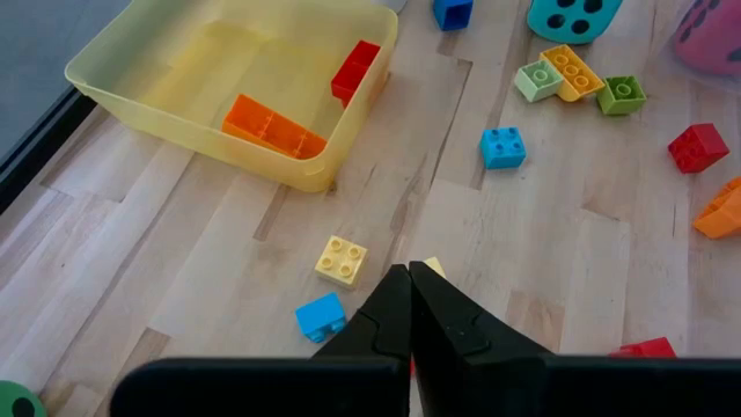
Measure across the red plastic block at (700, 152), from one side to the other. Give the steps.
Physical size ≈ 3.5 cm
Edge pixels: (686, 131), (708, 165)
Size in the image = √((708 − 686)² + (165 − 131)²) = 40 px
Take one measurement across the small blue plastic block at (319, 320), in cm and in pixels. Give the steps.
Physical size ≈ 3.2 cm
Edge pixels: (301, 330), (342, 309)
Size in the image = √((342 − 301)² + (330 − 309)²) = 46 px
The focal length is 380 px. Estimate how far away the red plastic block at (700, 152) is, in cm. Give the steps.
Distance from the camera = focal length × physical size ÷ size in the image = 380 × 3.5 ÷ 40 = 33.2 cm
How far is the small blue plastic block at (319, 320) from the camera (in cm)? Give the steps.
Distance from the camera = focal length × physical size ÷ size in the image = 380 × 3.2 ÷ 46 = 26.4 cm
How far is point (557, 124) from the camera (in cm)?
37.2
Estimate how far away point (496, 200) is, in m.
0.337
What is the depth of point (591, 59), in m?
0.409
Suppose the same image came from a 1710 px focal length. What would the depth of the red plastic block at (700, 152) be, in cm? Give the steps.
Distance from the camera = focal length × physical size ÷ size in the image = 1710 × 3.5 ÷ 40 = 149.6 cm
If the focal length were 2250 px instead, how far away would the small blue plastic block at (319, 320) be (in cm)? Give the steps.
Distance from the camera = focal length × physical size ÷ size in the image = 2250 × 3.2 ÷ 46 = 156.5 cm
